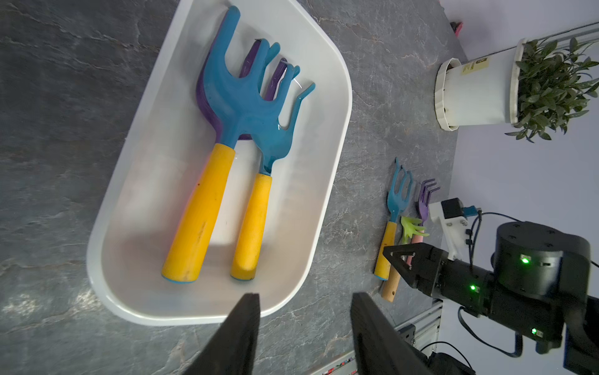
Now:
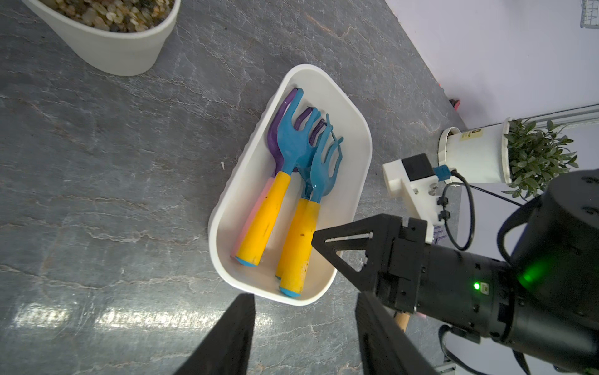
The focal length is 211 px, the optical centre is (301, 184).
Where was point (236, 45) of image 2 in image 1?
out of view
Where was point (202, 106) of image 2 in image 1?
[65, 48]
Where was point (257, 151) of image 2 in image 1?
[184, 115]
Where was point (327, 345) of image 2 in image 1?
[312, 325]
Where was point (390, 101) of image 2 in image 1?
[378, 26]
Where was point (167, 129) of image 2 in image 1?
[0, 93]
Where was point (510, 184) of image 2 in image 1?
[516, 124]
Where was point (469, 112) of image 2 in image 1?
[472, 38]
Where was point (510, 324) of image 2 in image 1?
moved
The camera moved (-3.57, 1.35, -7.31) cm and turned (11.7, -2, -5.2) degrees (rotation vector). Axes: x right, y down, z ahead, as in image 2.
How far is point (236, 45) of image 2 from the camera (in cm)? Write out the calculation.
Same point in image 1: out of view, so can't triangulate
Depth by eye ≈ 26.1 cm
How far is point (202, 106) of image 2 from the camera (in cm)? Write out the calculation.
Same point in image 1: (65, 48)
Lens distortion: small, but non-square pixels can throw off triangulation
Depth by eye ≈ 23.7 cm
